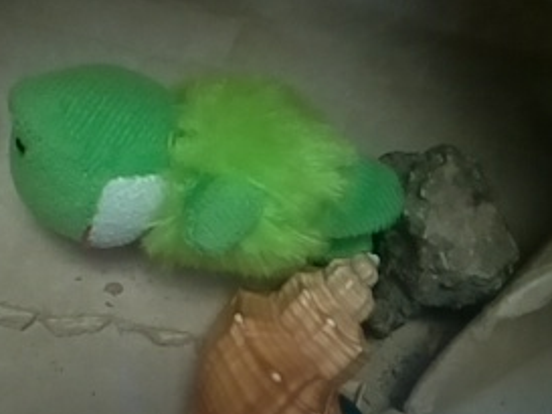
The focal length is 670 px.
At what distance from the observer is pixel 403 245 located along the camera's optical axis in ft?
0.453

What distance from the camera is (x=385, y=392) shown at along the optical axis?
0.156m

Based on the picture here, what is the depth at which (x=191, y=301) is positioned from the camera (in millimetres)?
147

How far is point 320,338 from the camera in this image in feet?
0.422

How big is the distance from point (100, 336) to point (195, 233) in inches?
1.66

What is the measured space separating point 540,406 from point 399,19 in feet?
0.324

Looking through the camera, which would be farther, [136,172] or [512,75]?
[512,75]

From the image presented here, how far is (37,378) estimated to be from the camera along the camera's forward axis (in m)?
0.137

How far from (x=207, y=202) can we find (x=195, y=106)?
1.8cm

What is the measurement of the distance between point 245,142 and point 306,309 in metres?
0.035

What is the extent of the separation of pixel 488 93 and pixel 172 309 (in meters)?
0.088

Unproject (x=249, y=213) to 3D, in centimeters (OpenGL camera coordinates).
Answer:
(-0.4, -0.1, -11.6)

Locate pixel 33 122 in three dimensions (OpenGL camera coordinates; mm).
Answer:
(-40, 15, -109)

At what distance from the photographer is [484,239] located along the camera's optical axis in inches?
5.35

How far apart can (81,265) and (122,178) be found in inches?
1.43

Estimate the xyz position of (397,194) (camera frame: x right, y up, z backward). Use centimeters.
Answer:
(2.4, 0.2, -13.4)

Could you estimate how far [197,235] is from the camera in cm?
11.5

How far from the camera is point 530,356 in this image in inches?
6.45

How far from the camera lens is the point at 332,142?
0.122 m
